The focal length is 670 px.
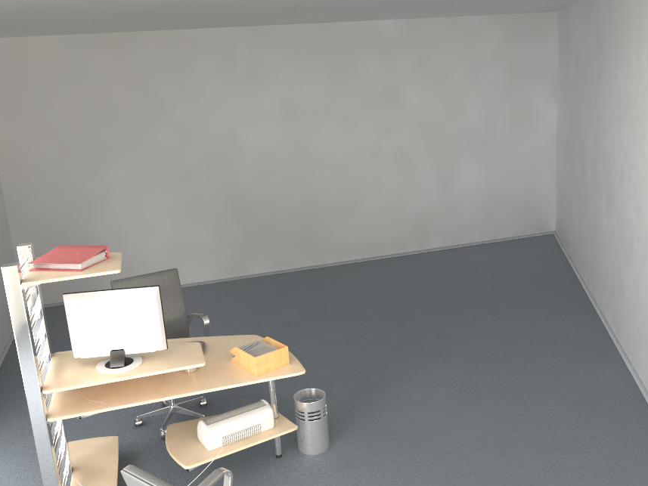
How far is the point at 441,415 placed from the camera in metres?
4.70

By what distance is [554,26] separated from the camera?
8.80 metres

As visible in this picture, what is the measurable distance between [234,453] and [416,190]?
5.14m

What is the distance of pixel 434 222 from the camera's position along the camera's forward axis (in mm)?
8937

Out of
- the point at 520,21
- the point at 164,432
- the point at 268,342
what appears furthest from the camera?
the point at 520,21

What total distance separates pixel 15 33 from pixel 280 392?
4.54 meters

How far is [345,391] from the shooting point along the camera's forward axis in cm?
516

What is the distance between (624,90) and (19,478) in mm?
5173

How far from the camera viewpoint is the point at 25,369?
135 inches

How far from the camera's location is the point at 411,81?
8.43 m

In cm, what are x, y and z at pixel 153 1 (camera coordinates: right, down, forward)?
(-127, -179, 499)

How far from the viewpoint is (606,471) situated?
392 cm

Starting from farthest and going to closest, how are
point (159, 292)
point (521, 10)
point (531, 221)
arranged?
point (531, 221) → point (521, 10) → point (159, 292)

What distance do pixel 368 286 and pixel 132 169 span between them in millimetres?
3029

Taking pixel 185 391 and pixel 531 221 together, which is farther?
pixel 531 221

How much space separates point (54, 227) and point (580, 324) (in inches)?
225

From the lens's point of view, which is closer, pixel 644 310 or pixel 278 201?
pixel 644 310

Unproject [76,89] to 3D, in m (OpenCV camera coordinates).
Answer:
(-2.72, -1.69, 7.43)

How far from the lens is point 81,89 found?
743 cm

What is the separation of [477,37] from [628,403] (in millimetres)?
5407

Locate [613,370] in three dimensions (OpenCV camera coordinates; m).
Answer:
(2.25, 0.99, 5.17)

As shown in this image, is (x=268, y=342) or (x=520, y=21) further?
(x=520, y=21)

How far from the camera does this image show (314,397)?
4.45 m
